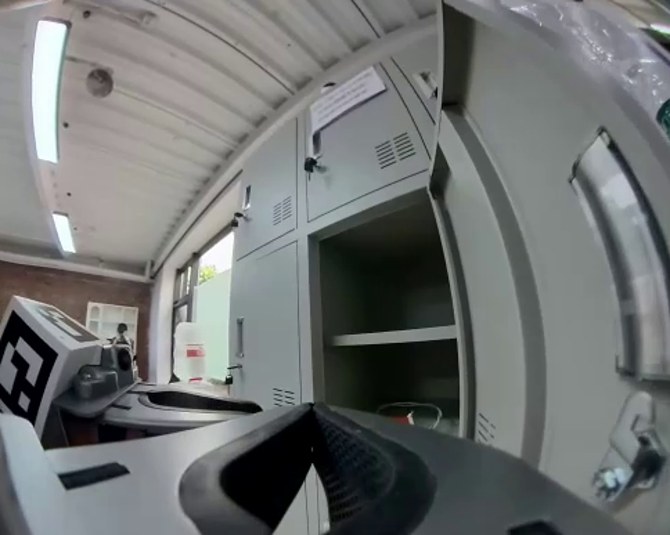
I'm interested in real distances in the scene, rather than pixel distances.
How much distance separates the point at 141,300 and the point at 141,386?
15.039 ft

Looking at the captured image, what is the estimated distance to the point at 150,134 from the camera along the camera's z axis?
1.343 metres

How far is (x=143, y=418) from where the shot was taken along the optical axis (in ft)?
0.221

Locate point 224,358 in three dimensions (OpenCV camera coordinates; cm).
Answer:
(-105.0, 85.5, 170.5)

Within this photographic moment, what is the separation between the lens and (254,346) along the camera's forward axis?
444 millimetres

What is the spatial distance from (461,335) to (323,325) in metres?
0.241

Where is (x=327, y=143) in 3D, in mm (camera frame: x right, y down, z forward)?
(-14, -297, 470)

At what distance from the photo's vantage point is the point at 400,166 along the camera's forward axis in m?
0.341

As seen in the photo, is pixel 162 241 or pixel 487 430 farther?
pixel 162 241

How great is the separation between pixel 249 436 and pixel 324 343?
1.089ft

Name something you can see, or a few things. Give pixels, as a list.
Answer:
- open door (566, 288)

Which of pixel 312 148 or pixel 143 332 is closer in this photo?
pixel 312 148

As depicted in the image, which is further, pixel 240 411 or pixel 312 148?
pixel 312 148

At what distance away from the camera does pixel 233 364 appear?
0.476 meters

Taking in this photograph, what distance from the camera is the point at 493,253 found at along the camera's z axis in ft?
0.477

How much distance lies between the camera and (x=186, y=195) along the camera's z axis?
2184 mm

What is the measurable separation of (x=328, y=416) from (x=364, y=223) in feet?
1.121

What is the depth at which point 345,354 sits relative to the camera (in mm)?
441
